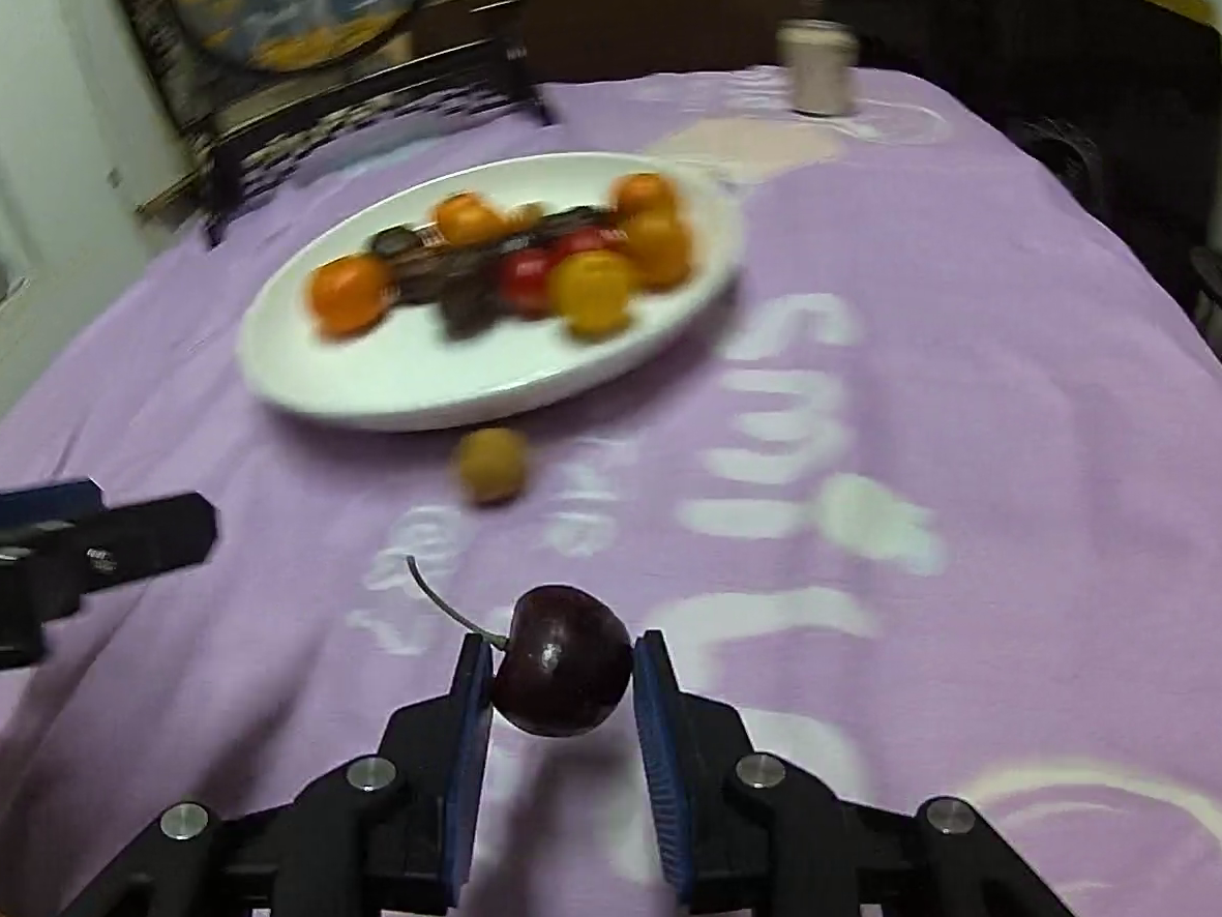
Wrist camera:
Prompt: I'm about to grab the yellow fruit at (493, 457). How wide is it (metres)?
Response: 0.024 meters

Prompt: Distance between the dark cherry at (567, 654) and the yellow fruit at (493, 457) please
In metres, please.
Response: 0.108 meters

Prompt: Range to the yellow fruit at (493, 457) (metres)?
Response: 0.212 meters

